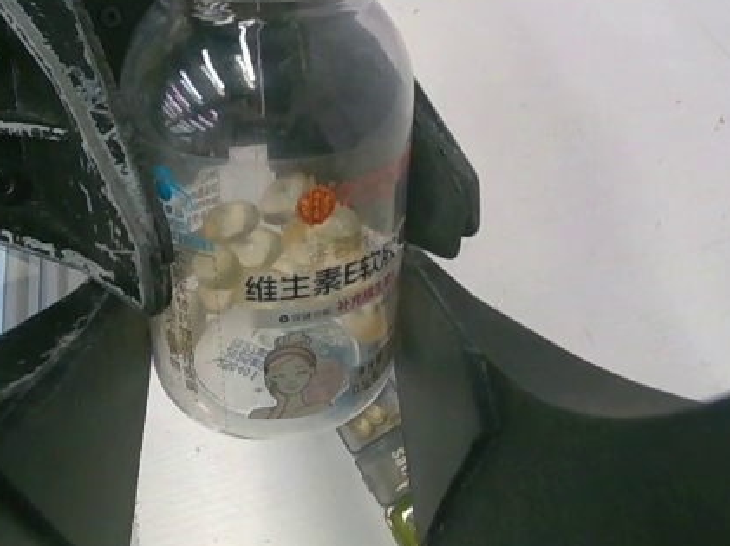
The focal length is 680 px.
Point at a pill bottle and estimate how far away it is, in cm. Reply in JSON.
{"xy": [267, 70], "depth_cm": 9.6}
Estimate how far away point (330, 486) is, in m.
0.353
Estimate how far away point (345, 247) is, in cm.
10.5
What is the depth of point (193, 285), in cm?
10.7
